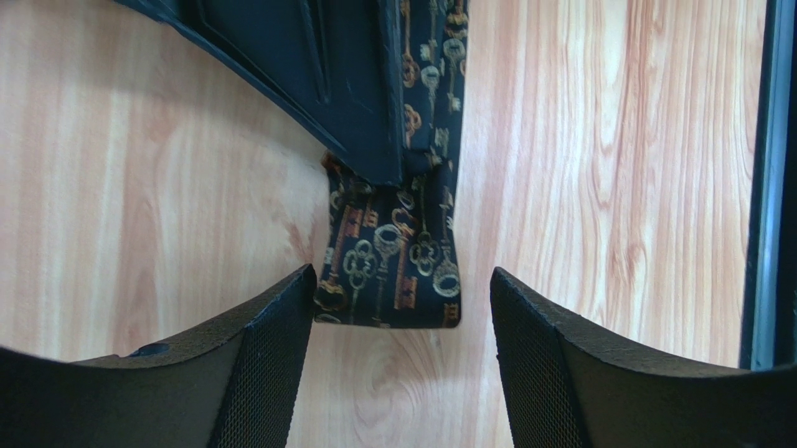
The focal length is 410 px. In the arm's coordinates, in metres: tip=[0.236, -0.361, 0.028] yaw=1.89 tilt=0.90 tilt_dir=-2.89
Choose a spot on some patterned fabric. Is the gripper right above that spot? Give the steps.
Patterned fabric: at (388, 285)
Spot straight below the gripper: (402, 279)
Error right in the picture ≈ -0.005 m
Error up in the picture ≈ 0.000 m
Picture right, in the arm's axes = (cos(yaw), sin(yaw)) = (cos(1.89), sin(1.89)) = (-0.314, 0.949)
Picture up, in the arm's axes = (-sin(yaw), cos(yaw)) = (-0.949, -0.314)
Move = error right * picture right + error up * picture up = -0.005 * (-0.314, 0.949) + 0.000 * (-0.949, -0.314) = (0.002, -0.005) m
Target = tip + move = (0.236, -0.361) + (0.002, -0.005) = (0.238, -0.366) m
Distance to move = sqrt(0.002^2 + (-0.005)^2) = 0.005 m
Lined up (within 0.02 m)? 0.005 < 0.02, so yes
